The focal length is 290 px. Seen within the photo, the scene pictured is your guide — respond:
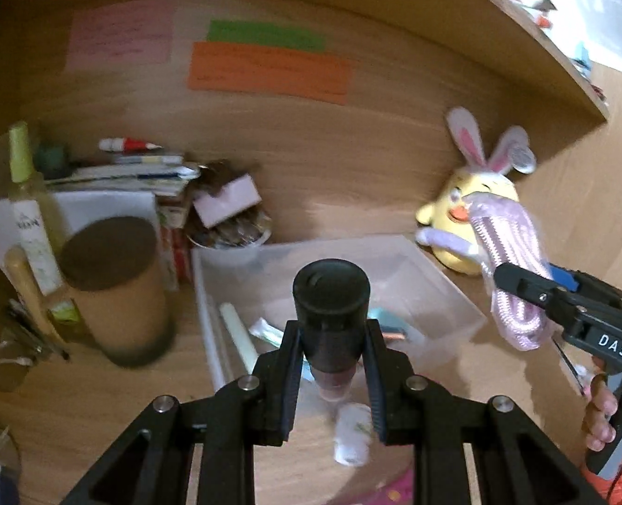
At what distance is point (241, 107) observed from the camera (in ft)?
1.045

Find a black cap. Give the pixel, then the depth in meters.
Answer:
[331,314], 0.084 meters

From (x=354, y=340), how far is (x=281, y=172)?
0.328 m

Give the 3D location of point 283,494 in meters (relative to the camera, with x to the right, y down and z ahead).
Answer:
(-0.025, 0.182, 0.158)

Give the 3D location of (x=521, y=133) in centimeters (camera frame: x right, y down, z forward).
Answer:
(36.2, -21.4, 36.7)

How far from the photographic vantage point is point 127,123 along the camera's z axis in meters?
0.276

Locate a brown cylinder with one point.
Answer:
[115,291]

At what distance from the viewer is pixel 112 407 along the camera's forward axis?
180 mm

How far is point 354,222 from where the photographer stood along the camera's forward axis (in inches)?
18.78

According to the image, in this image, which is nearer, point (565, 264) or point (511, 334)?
point (511, 334)

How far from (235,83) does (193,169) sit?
0.132 m

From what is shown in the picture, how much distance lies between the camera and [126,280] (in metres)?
0.171

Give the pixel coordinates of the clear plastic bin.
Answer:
(454,300)

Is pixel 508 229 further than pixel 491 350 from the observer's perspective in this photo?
No

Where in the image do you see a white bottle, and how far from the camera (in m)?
(355, 435), 0.186 m

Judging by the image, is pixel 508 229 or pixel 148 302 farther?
pixel 148 302

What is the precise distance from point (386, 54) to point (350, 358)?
1.282 ft

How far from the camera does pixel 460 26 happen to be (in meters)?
0.223

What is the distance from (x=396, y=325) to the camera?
307 mm

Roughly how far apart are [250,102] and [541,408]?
532mm

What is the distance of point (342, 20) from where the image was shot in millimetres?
276
